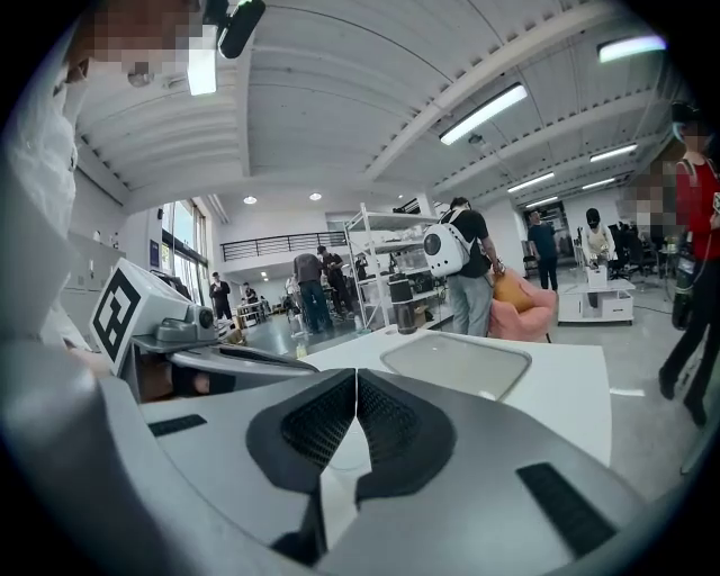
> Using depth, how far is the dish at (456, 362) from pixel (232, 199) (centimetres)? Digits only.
848
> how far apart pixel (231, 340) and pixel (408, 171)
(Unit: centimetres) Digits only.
459
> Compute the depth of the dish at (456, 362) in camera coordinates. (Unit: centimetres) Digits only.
38
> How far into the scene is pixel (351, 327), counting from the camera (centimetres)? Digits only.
296
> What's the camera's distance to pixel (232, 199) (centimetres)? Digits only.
564
